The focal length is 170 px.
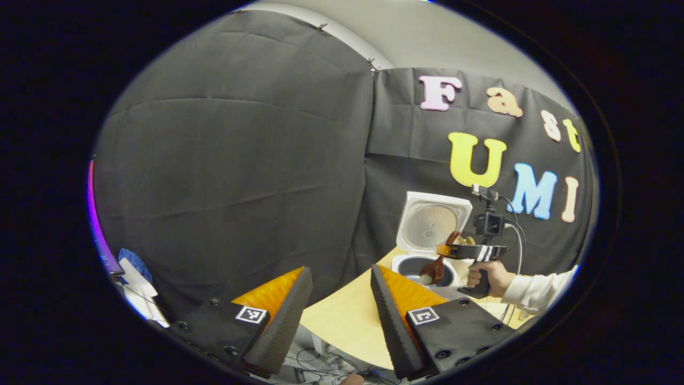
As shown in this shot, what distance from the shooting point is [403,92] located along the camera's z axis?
1025 mm

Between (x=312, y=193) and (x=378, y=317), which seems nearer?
(x=378, y=317)

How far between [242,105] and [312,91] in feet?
1.31

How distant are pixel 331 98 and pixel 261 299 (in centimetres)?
104.1

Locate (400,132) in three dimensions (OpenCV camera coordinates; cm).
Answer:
(39.5, -49.9, 106.4)

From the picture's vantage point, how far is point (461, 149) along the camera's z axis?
82.5cm

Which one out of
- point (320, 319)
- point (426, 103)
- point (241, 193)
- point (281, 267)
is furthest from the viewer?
point (426, 103)

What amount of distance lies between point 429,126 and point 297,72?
883mm

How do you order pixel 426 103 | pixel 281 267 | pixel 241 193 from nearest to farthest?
pixel 241 193 → pixel 281 267 → pixel 426 103

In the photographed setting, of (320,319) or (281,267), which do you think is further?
(281,267)

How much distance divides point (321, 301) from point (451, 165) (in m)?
1.06

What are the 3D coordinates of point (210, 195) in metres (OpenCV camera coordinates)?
(-0.473, -0.003, 0.472)

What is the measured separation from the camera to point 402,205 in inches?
42.40

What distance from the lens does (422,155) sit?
0.99 meters

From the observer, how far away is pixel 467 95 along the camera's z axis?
28.74 inches

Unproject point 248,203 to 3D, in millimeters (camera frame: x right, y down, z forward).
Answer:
(-376, 33, 604)

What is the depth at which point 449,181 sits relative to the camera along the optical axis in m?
0.90

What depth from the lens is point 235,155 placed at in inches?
20.61

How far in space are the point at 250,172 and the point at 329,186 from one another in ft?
1.55

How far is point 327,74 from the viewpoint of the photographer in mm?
759

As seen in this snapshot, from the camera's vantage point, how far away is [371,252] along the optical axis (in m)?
1.22

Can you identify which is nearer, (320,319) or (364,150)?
(320,319)

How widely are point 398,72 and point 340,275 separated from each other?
1920 mm
